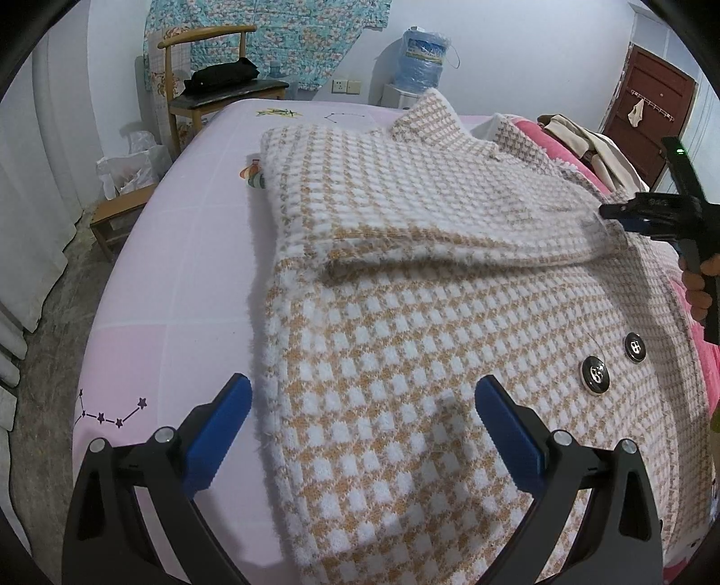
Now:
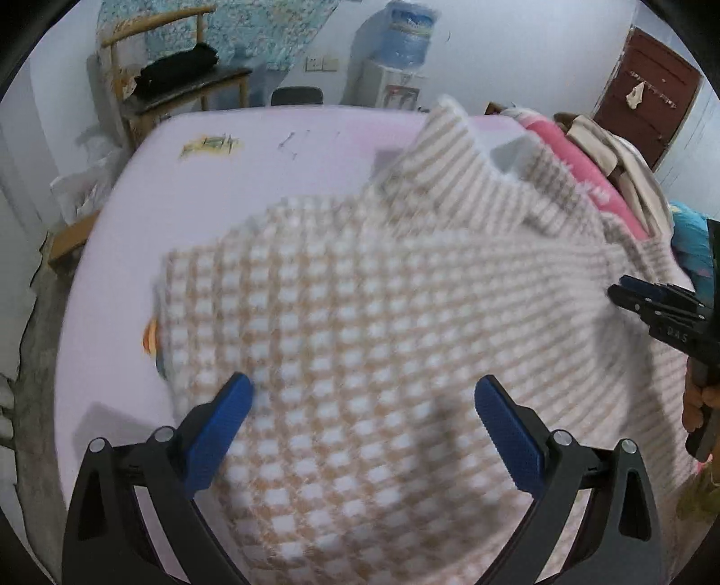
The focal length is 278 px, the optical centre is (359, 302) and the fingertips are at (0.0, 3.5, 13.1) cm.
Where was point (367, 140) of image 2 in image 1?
[384, 120]
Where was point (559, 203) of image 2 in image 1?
[521, 157]
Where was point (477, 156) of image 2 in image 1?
[454, 122]
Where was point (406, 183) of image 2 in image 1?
[403, 127]
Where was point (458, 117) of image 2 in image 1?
[439, 99]
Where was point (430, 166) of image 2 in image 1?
[418, 121]
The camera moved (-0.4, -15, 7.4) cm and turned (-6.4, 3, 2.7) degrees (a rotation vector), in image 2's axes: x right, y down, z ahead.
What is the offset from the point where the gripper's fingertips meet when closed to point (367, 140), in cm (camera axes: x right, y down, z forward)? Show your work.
Match in image 1: (384, 120)
Lens distortion: too large to triangulate
Estimated depth ≈ 25.4 cm
Right of the camera ≈ 0.9 cm
Down from the camera ≈ -16.8 cm
From the fingertips = (right, down, depth) − fingertips = (0.9, -16.8, 25.4) − (0.0, 3.5, 13.1) = (0.9, -20.3, 12.3) cm
Between the fingers? no
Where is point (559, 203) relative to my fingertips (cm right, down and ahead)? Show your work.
Match in image 1: (521, 157)
Lens distortion: too large to triangulate
Estimated depth ≈ 22.1 cm
Right of the camera ≈ 20.9 cm
Down from the camera ≈ -10.3 cm
From the fingertips = (right, down, depth) − fingertips = (20.9, -10.3, 22.1) − (0.0, 3.5, 13.1) = (20.9, -13.8, 9.0) cm
Between the fingers? no
